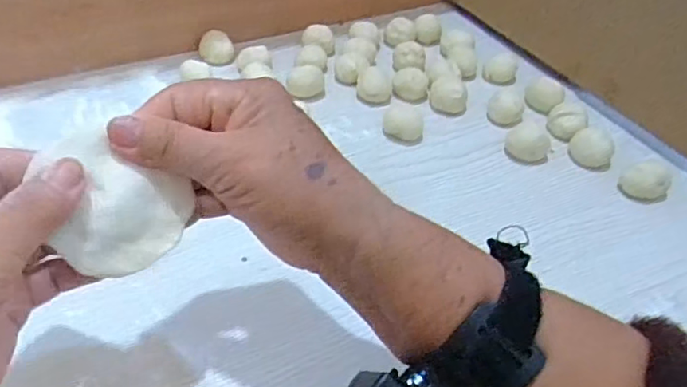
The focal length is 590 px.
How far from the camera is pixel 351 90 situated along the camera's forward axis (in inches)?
20.68

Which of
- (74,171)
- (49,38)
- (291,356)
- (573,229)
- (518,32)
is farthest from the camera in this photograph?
(518,32)

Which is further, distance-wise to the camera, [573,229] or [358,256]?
[573,229]

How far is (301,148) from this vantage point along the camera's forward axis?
0.26 meters

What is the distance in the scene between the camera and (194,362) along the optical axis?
1.087ft

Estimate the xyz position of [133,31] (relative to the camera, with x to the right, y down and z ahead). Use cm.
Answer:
(-18.1, -13.9, 51.4)

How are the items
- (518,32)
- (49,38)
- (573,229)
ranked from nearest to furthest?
(573,229)
(49,38)
(518,32)

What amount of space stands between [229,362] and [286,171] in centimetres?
13.8

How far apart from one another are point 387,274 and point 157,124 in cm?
12.1

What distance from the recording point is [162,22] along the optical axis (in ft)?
1.72

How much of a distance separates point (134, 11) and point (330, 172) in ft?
1.09

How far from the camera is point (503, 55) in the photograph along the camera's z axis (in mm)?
562

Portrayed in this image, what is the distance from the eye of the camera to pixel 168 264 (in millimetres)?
380

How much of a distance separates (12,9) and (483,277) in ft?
1.35

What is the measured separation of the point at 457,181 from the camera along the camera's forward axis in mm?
460

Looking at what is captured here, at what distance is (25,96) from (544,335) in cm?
43.2

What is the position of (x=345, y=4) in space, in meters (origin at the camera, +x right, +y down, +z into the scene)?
(0.002, -0.183, 0.589)

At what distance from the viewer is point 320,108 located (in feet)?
1.67

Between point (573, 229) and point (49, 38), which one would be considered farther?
point (49, 38)

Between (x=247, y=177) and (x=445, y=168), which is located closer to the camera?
(x=247, y=177)

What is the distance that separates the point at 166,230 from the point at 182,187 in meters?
0.02

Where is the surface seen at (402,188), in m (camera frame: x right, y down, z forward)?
(0.045, -0.003, 0.452)

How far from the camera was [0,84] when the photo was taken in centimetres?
48.2
